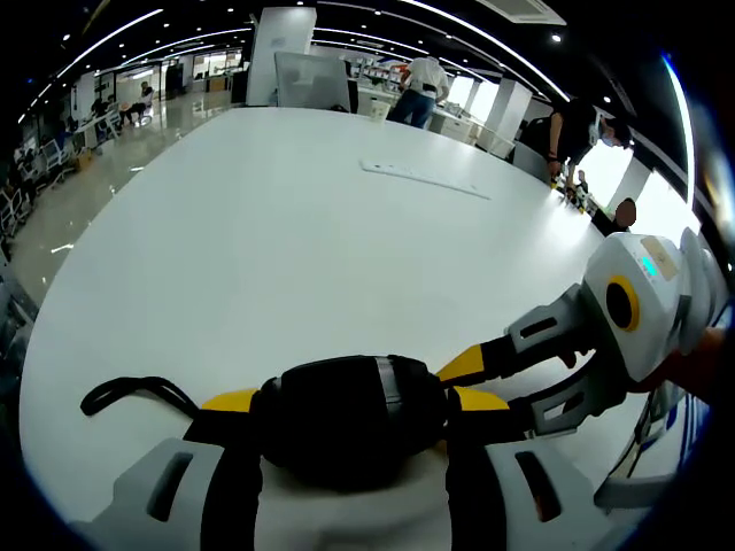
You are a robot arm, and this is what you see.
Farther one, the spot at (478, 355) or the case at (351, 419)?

spot at (478, 355)

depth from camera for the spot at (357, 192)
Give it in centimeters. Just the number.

35.4

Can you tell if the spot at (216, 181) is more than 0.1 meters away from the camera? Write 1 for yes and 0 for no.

1

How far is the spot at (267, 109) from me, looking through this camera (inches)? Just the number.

29.3

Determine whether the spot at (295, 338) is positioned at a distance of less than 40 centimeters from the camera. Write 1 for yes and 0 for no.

1

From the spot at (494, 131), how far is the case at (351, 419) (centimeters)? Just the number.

602.2

